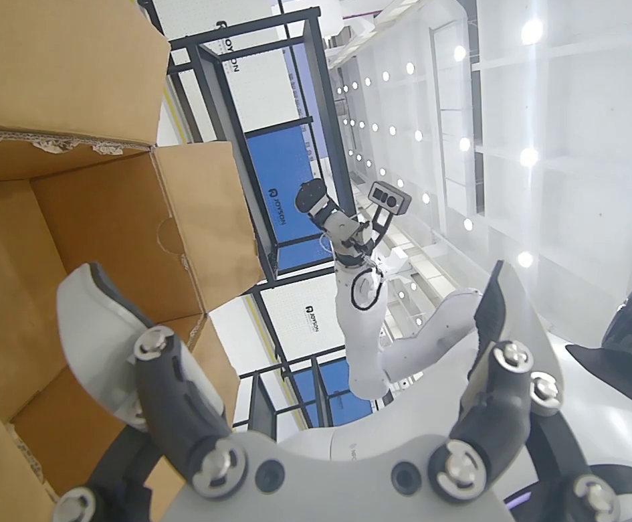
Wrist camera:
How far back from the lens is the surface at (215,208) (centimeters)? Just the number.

46.7

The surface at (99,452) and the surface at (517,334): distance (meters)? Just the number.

0.301

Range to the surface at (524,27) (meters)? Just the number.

4.342

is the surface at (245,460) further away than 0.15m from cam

no

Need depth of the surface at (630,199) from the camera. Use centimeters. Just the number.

371.2

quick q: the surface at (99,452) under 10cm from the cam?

no

